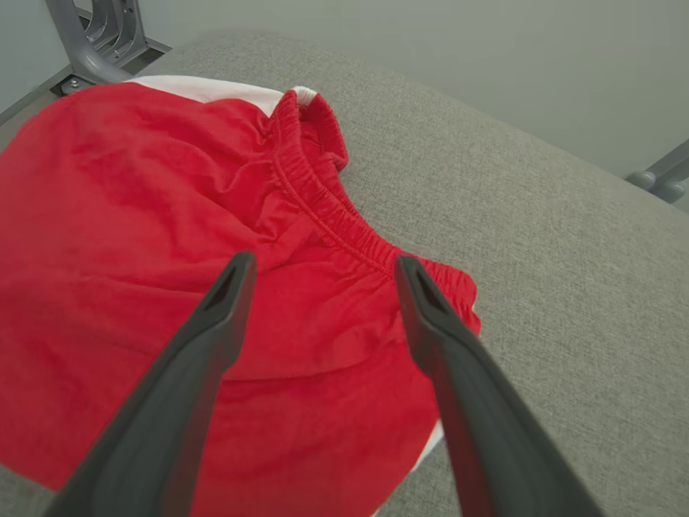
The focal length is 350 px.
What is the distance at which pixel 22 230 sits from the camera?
0.401ft

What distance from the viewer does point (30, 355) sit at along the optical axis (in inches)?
4.38

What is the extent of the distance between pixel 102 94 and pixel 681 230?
1.354ft

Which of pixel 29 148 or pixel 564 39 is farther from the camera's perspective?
pixel 564 39

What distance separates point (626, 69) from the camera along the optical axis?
449mm

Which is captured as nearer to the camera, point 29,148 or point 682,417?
point 29,148

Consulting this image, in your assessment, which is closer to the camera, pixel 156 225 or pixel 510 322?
pixel 156 225

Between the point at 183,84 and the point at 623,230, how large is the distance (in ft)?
1.005

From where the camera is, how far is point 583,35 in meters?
0.419

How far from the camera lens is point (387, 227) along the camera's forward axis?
0.198 m

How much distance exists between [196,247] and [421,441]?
11.8 cm

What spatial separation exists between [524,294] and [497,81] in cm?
40.3

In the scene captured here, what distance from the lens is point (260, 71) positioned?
23.8 cm

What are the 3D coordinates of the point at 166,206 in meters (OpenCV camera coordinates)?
(-0.076, -0.022, 0.143)

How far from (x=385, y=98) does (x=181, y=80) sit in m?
0.141

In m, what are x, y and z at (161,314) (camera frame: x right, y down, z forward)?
(-0.066, 0.020, 0.121)

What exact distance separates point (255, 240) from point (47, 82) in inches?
22.61

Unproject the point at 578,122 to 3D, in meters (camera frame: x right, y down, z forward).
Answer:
(0.344, -0.201, 0.527)

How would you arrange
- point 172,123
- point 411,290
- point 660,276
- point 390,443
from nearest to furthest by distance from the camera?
point 411,290, point 390,443, point 172,123, point 660,276

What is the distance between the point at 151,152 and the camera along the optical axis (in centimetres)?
15.6

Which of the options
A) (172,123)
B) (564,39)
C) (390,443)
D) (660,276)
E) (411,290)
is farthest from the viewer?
(564,39)

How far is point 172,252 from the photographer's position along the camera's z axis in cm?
13.6

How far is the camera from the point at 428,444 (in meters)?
0.141
